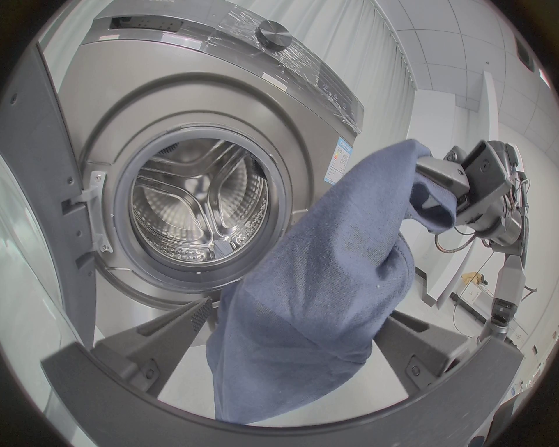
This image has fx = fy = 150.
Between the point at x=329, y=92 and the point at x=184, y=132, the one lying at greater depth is the point at x=329, y=92.
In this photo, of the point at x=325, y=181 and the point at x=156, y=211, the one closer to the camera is the point at x=325, y=181.
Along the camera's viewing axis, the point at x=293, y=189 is 32.3 cm out.
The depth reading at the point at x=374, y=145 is 129.2 cm.
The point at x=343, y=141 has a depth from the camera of 32.3 cm.
